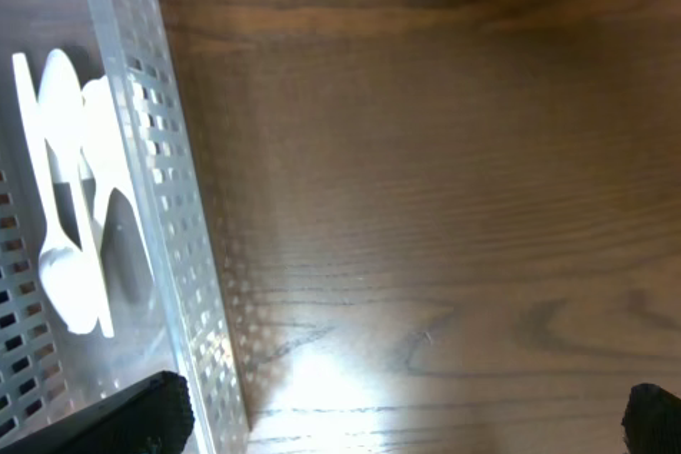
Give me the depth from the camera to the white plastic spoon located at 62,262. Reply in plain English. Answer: About 27.7 centimetres.
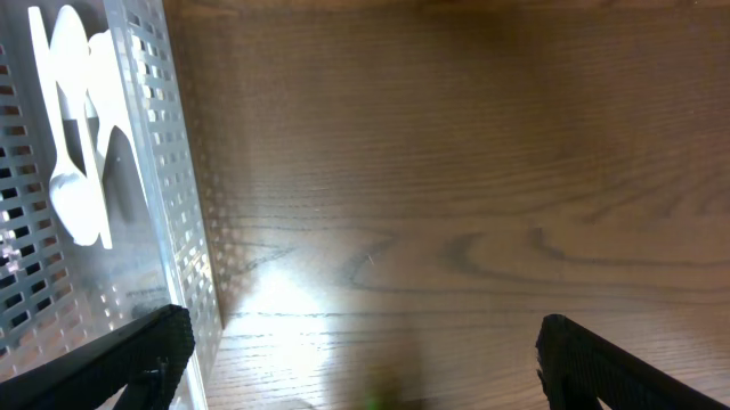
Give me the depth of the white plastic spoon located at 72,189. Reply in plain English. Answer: About 26.6 centimetres.
